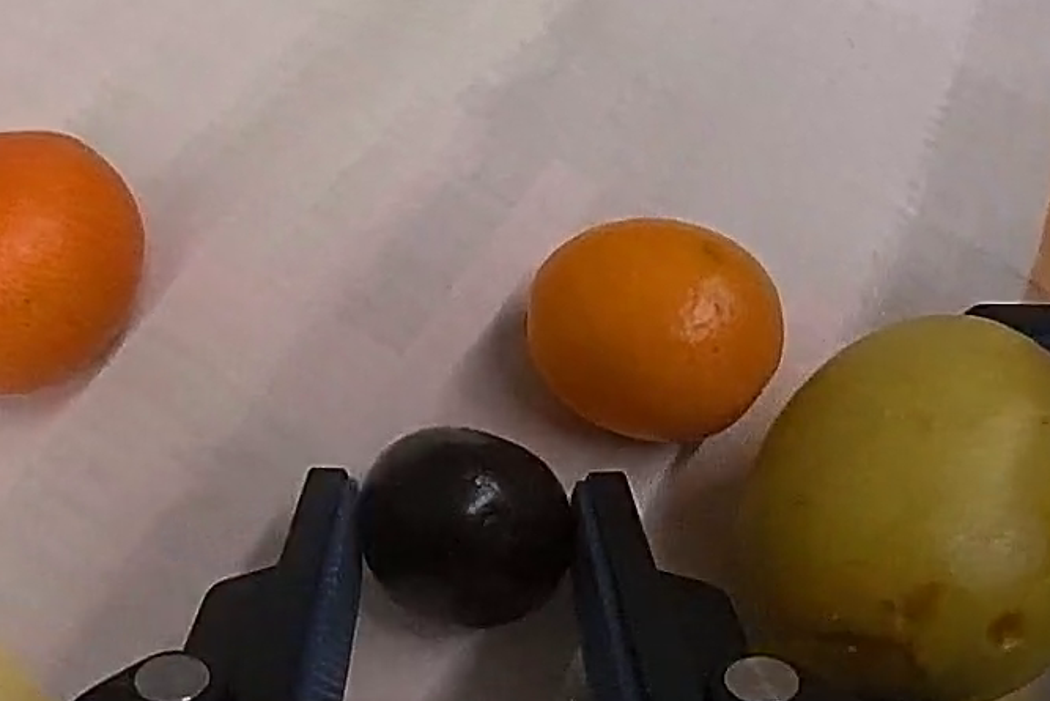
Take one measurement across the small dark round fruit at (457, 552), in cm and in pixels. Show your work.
Actual size ≈ 2.3 cm
Edge pixels: (437, 616), (494, 437)
Size in the image = √((494 - 437)² + (616 - 437)²) = 188 px
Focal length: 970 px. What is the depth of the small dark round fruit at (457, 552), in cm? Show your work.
Distance from the camera = focal length × actual size / size in the image = 970 × 2.3 / 188 = 11.9 cm
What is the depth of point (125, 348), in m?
0.148
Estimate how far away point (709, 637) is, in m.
0.086
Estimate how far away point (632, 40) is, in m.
0.181
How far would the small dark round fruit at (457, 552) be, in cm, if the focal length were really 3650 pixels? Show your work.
Distance from the camera = focal length × actual size / size in the image = 3650 × 2.3 / 188 = 44.7 cm
